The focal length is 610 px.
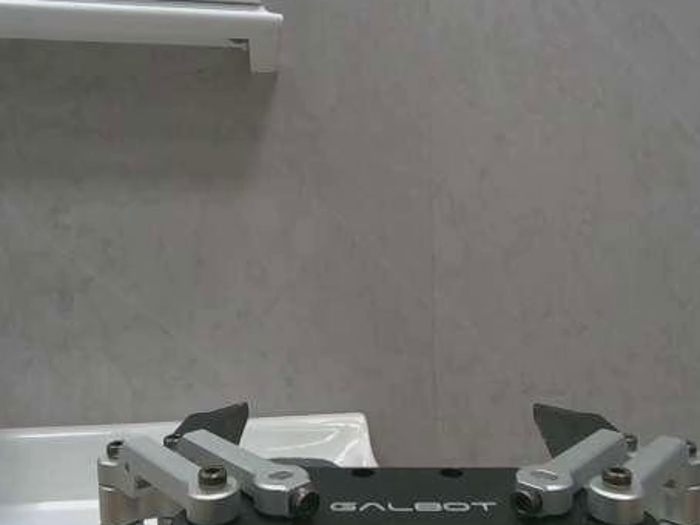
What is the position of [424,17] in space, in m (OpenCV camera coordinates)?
(0.083, -0.270, 0.665)

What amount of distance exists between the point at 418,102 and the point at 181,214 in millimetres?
284

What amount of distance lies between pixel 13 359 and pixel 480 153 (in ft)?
1.759

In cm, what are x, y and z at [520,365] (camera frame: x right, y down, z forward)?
(19.6, 11.9, 68.4)

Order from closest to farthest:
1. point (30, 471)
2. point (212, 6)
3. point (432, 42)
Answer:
1. point (212, 6)
2. point (30, 471)
3. point (432, 42)

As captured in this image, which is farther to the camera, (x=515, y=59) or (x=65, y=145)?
(x=515, y=59)

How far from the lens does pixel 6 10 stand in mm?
507

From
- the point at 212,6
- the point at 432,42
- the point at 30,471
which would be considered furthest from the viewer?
the point at 432,42

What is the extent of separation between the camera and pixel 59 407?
1.999 feet

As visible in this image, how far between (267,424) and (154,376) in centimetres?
12.7

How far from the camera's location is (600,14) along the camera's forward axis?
0.692m

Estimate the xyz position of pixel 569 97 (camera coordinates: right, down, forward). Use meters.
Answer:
(0.253, -0.190, 0.688)

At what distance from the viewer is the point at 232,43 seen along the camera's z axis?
60.4 cm

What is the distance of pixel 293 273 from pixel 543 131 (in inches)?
12.84

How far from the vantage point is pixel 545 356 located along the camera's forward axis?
0.688 metres

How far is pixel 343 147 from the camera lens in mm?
655

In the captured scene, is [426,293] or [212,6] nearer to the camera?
[212,6]

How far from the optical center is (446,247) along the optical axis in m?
0.672

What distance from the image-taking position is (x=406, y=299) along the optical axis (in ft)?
2.186

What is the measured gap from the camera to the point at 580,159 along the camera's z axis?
691 mm

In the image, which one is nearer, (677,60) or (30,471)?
(30,471)

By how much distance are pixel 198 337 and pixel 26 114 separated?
28.1 centimetres

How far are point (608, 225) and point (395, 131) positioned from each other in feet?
0.895
